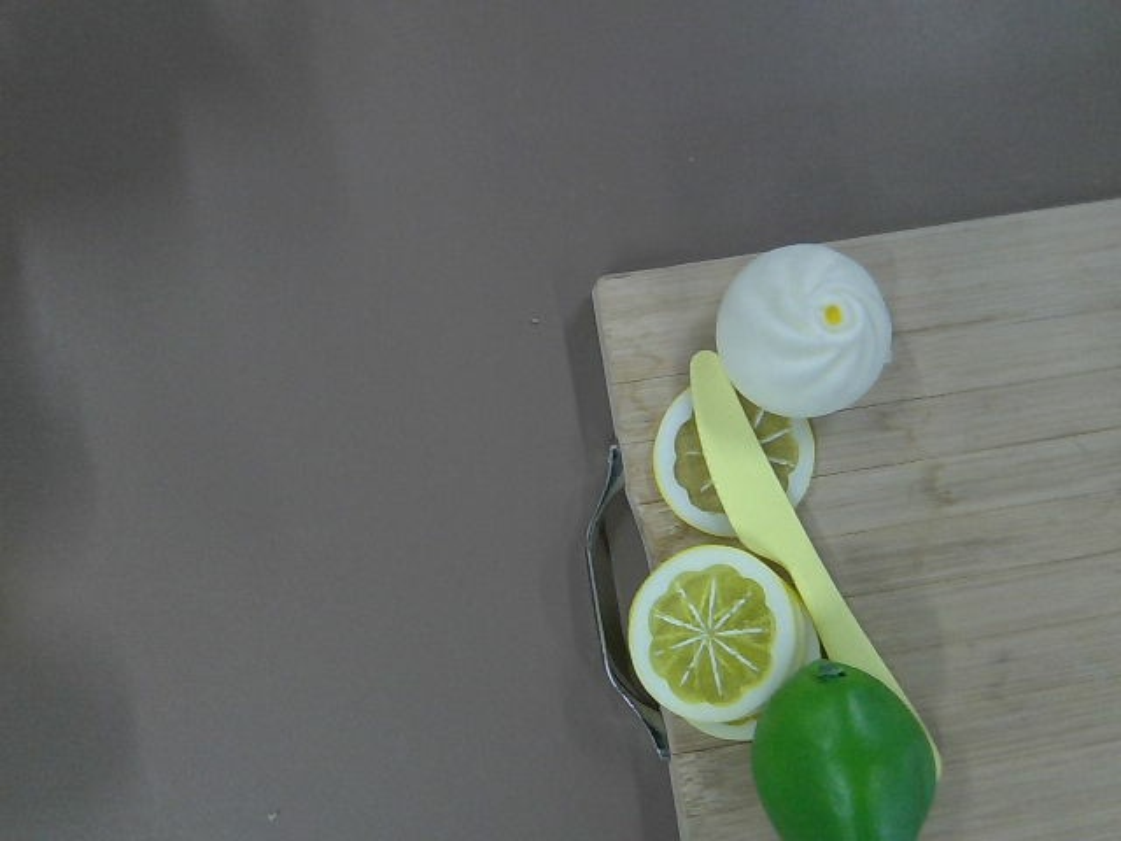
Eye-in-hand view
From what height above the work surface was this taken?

The camera is 12.3 in above the work surface.

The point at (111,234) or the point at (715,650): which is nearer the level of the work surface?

Of the point at (111,234) and the point at (715,650), the point at (111,234) is lower.

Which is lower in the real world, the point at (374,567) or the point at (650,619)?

Of the point at (374,567) and the point at (650,619), the point at (374,567) is lower.

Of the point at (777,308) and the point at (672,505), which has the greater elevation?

Of the point at (777,308) and the point at (672,505), the point at (777,308) is higher.

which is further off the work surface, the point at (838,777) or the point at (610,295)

Of the point at (838,777) and the point at (610,295), the point at (838,777) is higher.

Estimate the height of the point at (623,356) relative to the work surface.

Relative to the work surface, the height of the point at (623,356) is 0.6 in.

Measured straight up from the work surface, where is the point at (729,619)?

The point at (729,619) is 1.2 in above the work surface.

